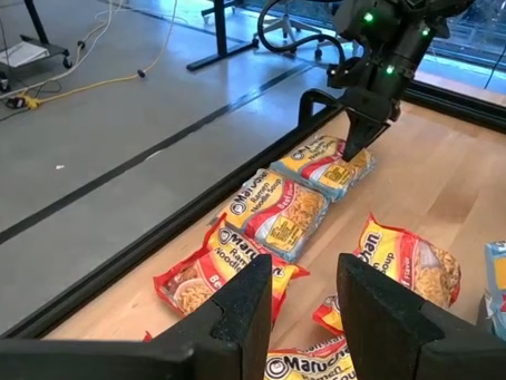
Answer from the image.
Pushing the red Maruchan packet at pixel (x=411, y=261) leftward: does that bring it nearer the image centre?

yes

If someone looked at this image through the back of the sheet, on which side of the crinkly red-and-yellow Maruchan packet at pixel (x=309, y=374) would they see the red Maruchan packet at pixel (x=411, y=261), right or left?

left

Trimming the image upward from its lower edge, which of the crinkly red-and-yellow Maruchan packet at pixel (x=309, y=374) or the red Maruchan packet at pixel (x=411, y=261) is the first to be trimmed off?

the crinkly red-and-yellow Maruchan packet

